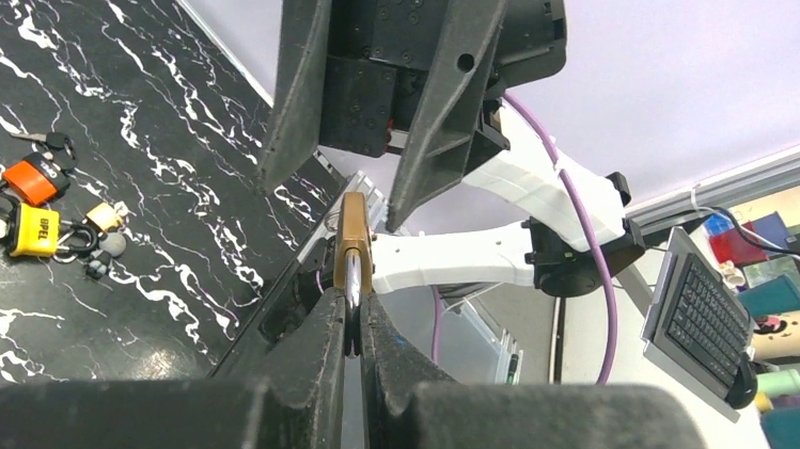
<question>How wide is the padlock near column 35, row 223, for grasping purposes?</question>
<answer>around 4.5 centimeters</answer>
